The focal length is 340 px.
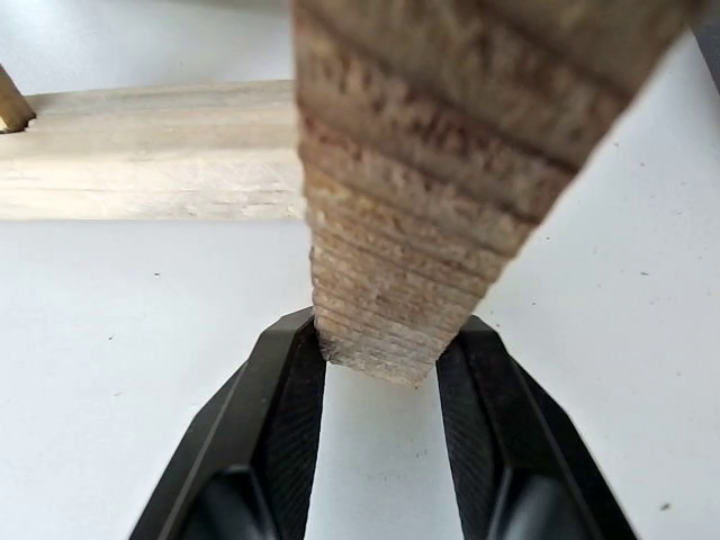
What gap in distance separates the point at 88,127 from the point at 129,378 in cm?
8.3

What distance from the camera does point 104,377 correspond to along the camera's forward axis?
0.108m

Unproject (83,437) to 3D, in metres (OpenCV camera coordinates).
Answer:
(-0.084, 0.043, 0.100)

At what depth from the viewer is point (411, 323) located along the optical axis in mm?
68

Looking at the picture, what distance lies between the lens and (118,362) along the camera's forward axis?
0.109 m

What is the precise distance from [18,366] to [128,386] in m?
0.040

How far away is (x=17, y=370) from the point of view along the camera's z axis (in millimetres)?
109

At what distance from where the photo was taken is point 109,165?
0.361ft

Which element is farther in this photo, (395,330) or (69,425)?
(69,425)

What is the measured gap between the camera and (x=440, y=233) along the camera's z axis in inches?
2.03

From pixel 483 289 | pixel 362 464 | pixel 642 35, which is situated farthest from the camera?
pixel 362 464

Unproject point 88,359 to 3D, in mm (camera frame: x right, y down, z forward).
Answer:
(-91, 22, 110)

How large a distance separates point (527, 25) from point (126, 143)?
0.407 feet

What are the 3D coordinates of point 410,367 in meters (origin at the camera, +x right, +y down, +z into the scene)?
(0.010, 0.019, 0.085)

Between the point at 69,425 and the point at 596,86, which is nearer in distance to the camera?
the point at 596,86

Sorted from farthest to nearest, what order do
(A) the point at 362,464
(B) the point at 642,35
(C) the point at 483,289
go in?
(A) the point at 362,464
(C) the point at 483,289
(B) the point at 642,35

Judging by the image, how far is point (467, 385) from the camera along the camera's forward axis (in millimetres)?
63

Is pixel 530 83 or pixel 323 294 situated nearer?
pixel 530 83

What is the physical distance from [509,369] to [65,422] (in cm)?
12.6

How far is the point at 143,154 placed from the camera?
0.108 meters

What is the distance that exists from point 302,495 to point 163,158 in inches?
4.13

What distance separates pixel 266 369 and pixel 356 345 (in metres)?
0.023

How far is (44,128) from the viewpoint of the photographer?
0.112m
